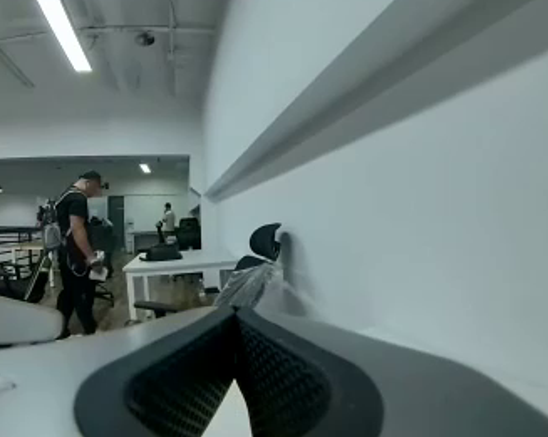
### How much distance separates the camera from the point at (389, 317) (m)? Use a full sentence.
The point at (389, 317) appears at a camera distance of 0.689 meters.

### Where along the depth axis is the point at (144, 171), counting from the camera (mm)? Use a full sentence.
Measured from the camera, the point at (144, 171) is 4493 millimeters away.

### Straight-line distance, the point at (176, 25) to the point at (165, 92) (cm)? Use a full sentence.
The point at (176, 25) and the point at (165, 92) are 163.7 centimeters apart.

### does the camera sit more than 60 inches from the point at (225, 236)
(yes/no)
yes

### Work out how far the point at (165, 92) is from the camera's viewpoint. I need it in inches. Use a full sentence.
The point at (165, 92) sits 137.5 inches from the camera.

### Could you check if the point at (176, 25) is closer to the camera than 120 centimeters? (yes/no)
no

